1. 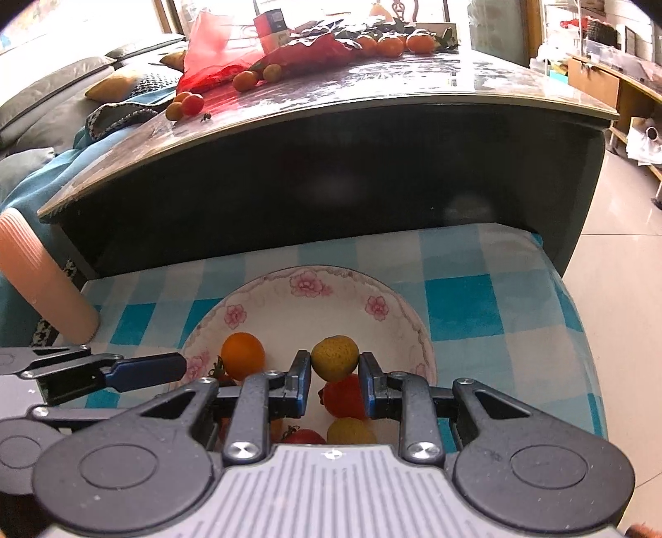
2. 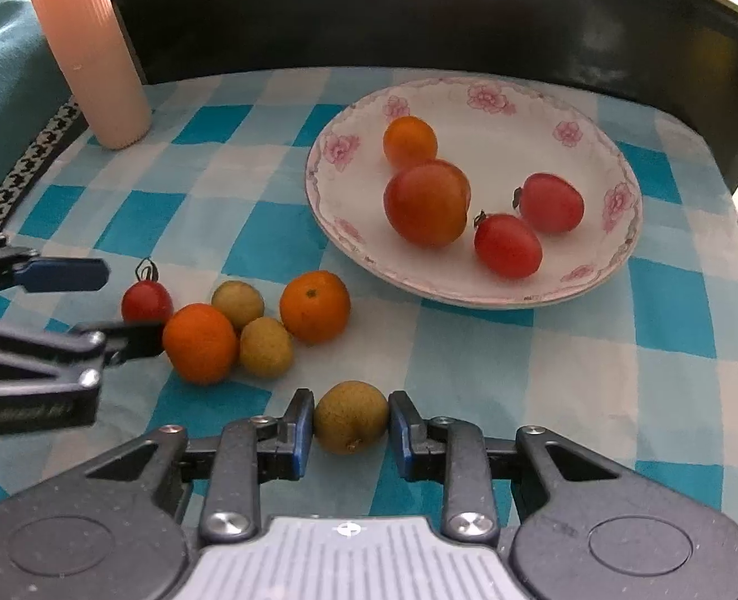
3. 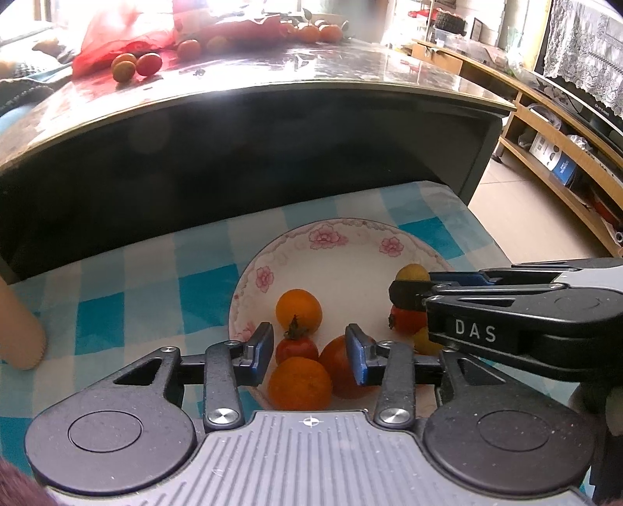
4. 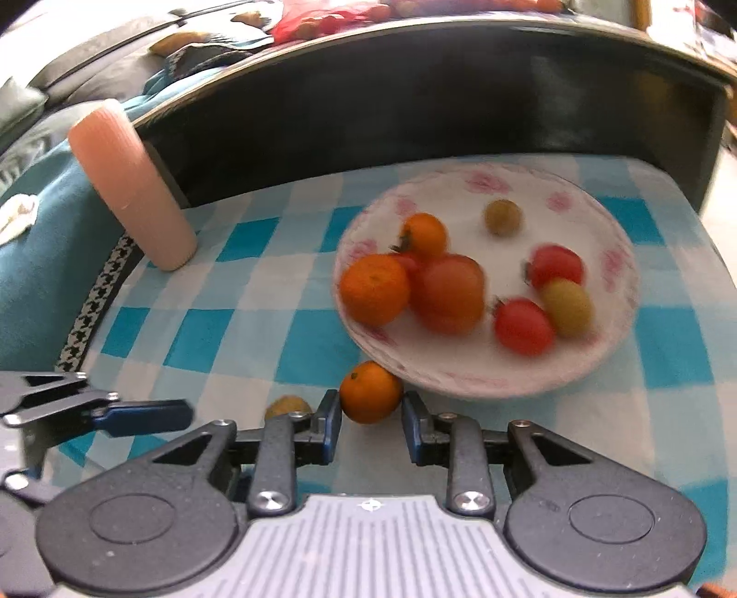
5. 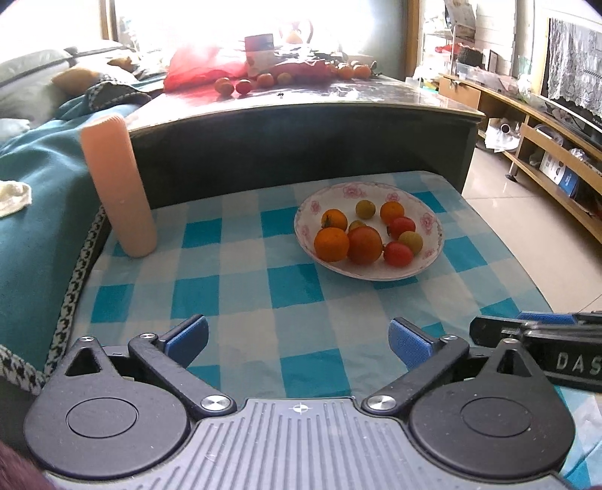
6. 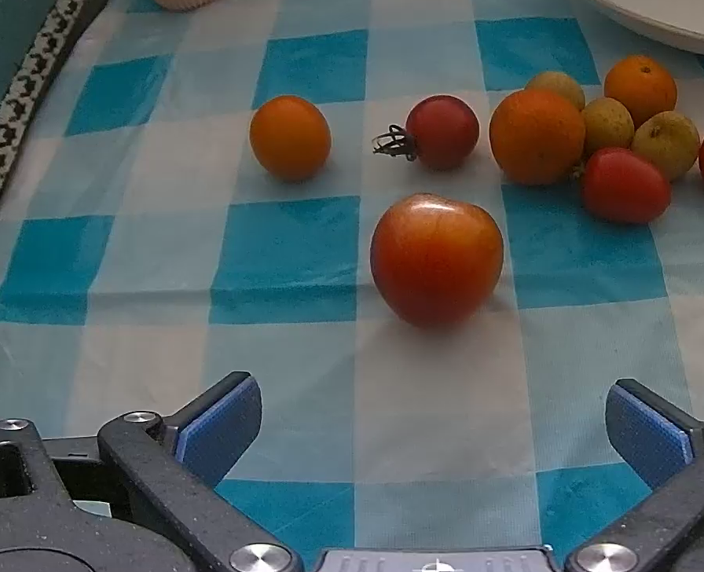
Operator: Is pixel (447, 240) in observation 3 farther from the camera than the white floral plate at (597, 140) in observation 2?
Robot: Yes
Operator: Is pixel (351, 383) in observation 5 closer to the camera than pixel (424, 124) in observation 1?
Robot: No
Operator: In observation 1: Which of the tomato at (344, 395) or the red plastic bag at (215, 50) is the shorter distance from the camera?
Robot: The tomato
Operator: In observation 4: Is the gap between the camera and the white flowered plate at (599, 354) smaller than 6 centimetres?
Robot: No
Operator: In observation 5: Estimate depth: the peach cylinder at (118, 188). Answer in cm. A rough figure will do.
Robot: About 27 centimetres
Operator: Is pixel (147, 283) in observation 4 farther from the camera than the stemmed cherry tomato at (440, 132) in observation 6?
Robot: Yes
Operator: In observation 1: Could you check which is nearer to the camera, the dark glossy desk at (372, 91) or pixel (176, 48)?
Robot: The dark glossy desk at (372, 91)
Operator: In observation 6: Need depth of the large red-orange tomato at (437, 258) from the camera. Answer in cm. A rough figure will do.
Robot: About 17 centimetres
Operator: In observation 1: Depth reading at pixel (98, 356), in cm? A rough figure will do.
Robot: About 14 centimetres
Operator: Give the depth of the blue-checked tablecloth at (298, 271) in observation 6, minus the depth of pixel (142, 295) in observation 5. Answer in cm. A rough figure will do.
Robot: -7 centimetres
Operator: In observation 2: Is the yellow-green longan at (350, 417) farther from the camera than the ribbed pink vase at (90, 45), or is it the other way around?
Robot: The ribbed pink vase
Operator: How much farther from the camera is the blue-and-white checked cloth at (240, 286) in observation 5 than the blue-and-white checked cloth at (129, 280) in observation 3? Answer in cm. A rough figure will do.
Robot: 7 centimetres
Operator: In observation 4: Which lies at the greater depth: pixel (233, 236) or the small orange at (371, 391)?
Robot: Pixel (233, 236)
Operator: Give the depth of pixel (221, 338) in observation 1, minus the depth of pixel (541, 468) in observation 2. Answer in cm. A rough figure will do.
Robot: 16 centimetres
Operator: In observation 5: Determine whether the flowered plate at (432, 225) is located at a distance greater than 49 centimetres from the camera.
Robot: No
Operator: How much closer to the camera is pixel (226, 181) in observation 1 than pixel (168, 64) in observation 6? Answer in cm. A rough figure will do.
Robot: 6 centimetres
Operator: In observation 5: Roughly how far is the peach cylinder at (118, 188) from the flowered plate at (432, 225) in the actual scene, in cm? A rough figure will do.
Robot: About 38 centimetres
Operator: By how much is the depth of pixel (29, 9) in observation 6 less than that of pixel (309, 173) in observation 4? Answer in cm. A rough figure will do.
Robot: 6 centimetres
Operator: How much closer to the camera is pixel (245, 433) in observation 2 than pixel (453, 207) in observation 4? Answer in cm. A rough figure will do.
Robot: 15 centimetres
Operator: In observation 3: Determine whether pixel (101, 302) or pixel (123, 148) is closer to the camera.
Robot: Pixel (123, 148)
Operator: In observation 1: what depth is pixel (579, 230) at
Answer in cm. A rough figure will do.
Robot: About 24 centimetres
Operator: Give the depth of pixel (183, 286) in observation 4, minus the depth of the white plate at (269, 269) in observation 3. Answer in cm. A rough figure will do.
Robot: 7 centimetres
